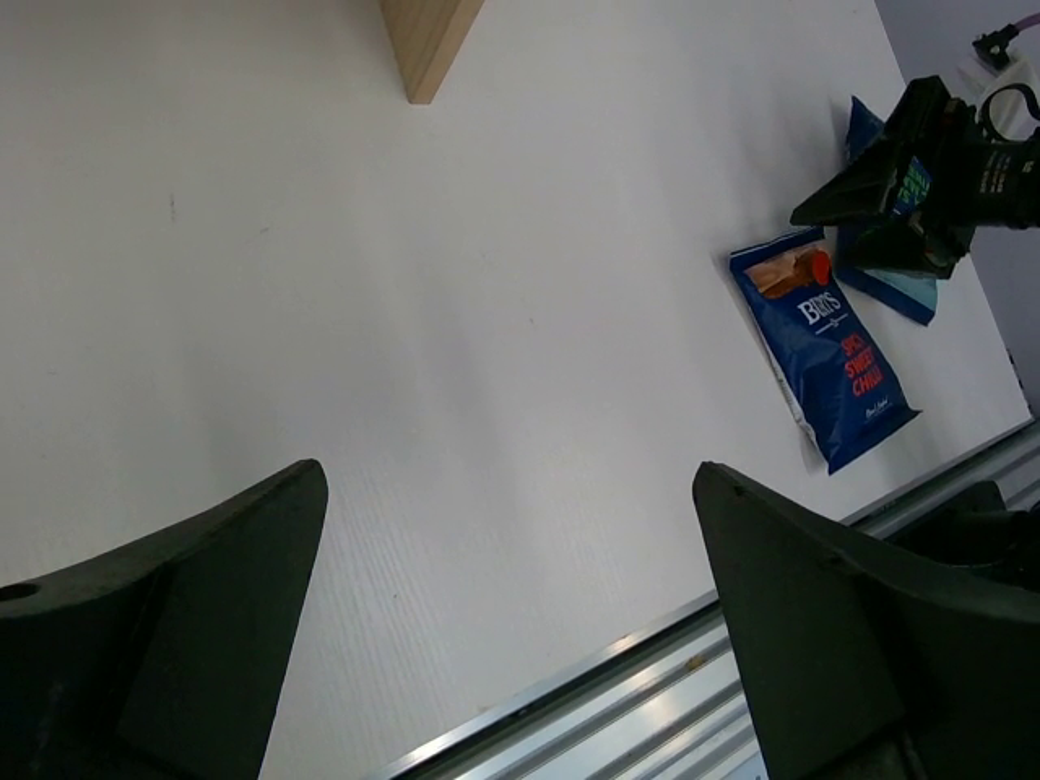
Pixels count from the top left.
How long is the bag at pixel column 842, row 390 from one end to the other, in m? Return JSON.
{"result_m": 0.186}
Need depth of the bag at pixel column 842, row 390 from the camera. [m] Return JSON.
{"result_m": 0.499}
